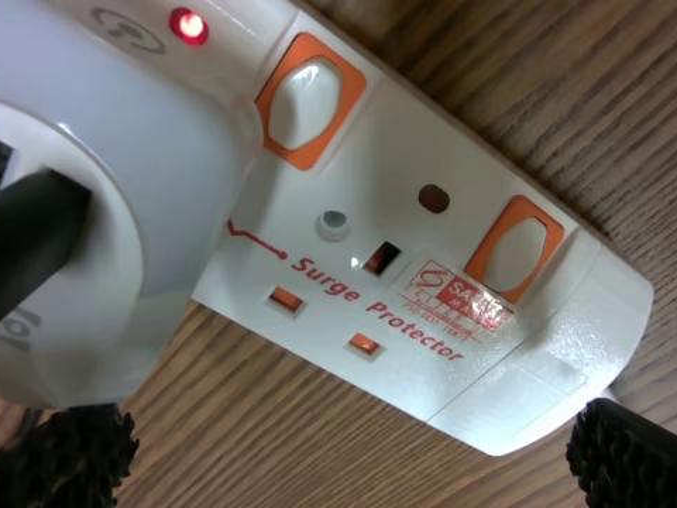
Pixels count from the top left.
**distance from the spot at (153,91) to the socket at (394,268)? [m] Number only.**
0.058

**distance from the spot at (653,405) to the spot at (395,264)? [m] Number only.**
0.120

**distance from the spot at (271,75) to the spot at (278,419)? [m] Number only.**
0.123

